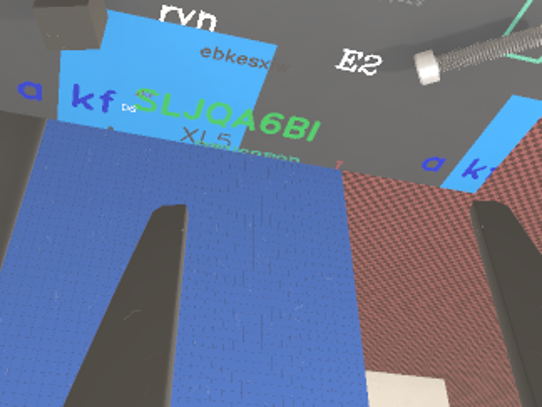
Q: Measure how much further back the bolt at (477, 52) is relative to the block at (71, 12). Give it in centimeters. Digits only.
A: 4.6
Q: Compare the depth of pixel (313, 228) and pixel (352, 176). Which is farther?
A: pixel (352, 176)
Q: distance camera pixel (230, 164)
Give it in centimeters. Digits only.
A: 75.7
